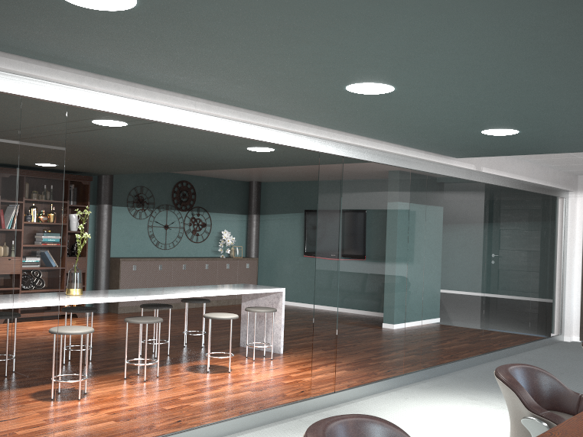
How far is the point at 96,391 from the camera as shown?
526 cm

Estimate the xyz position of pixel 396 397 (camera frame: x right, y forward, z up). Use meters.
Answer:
(0.84, 5.38, -1.43)

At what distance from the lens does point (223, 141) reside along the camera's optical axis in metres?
5.73

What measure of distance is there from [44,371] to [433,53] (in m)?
2.35

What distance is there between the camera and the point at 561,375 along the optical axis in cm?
651

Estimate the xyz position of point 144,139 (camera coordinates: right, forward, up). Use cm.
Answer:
(-125, 578, 67)

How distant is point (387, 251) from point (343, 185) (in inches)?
32.3

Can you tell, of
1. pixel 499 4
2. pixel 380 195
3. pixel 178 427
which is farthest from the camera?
pixel 380 195

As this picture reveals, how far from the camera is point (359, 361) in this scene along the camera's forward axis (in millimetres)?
5332

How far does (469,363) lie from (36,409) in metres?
4.62

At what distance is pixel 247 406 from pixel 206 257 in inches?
262

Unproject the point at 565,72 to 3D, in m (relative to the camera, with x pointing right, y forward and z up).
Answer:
(1.20, 2.97, 0.64)

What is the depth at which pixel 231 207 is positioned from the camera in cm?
1236

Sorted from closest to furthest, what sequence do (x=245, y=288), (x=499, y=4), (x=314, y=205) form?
(x=499, y=4) < (x=245, y=288) < (x=314, y=205)

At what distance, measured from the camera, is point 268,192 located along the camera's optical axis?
1256cm

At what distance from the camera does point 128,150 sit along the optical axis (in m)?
6.69

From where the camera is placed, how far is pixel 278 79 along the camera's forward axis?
3.33 meters

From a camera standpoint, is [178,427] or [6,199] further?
[178,427]

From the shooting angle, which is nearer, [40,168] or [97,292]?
[40,168]

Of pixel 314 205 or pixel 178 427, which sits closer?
pixel 178 427

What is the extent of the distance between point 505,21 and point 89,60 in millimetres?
1835

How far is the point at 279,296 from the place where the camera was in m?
7.21

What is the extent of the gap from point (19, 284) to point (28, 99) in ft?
2.88
